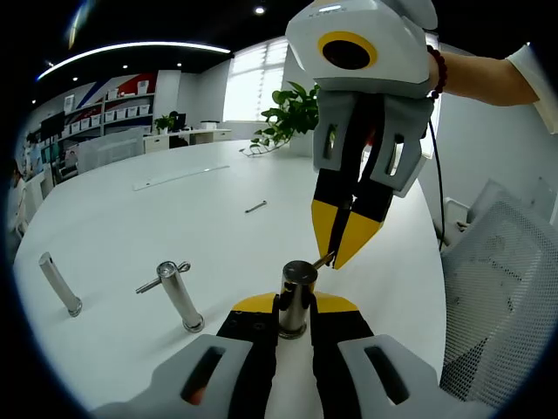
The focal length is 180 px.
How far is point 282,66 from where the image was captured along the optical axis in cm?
248.9

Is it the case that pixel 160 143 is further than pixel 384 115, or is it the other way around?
pixel 160 143

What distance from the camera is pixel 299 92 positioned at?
0.715 m

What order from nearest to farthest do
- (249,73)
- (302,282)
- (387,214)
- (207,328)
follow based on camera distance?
1. (302,282)
2. (207,328)
3. (387,214)
4. (249,73)

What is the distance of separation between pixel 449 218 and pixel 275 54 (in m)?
3.652

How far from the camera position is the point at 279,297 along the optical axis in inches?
4.11

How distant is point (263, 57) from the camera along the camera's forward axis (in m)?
2.613

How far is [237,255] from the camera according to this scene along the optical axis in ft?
0.642

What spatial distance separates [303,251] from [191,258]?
5.13 inches

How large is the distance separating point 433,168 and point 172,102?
5836 millimetres

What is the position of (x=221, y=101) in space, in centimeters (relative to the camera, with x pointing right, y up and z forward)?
(-168.0, 265.1, 358.8)

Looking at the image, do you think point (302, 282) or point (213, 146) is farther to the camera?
point (213, 146)

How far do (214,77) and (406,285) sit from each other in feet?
17.428

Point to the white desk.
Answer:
(132, 219)

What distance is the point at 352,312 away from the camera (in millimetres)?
79

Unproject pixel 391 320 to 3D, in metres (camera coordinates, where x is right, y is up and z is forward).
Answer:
(0.092, -0.099, 0.131)

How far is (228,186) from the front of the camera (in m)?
0.378

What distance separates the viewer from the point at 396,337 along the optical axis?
115mm

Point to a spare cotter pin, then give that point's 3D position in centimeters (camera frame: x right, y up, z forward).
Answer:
[255,208], at (-6.0, 0.8, 29.7)

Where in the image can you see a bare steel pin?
(60, 283)
